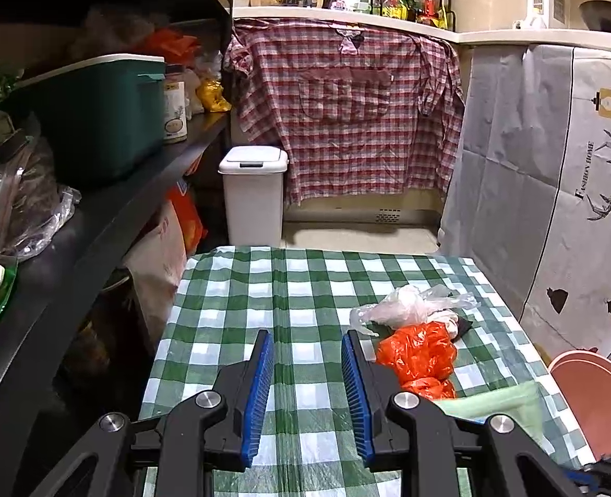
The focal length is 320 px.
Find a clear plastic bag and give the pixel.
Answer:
(405, 305)

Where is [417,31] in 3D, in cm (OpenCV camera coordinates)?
(39.0, -76.7, 89.3)

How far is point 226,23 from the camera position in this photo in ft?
2.705

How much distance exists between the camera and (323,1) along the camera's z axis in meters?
1.241

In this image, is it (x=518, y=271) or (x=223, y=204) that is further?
(x=223, y=204)

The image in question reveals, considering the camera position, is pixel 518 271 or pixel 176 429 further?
pixel 518 271

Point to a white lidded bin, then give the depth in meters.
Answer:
(254,198), 0.920 meters

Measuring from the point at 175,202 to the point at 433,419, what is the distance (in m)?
0.711

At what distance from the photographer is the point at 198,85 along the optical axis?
2.916 feet

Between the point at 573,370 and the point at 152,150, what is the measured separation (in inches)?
30.99

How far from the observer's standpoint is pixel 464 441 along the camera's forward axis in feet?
0.204

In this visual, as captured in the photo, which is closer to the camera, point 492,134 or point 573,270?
point 573,270

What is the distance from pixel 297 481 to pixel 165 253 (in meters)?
0.442

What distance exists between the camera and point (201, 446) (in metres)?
0.060

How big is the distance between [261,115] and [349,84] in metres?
0.317

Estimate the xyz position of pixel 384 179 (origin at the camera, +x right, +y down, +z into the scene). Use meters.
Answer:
(0.289, -0.253, 1.131)

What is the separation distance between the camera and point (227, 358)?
1.082 ft

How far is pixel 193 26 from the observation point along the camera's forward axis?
0.824 m

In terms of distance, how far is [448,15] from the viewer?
1176 millimetres
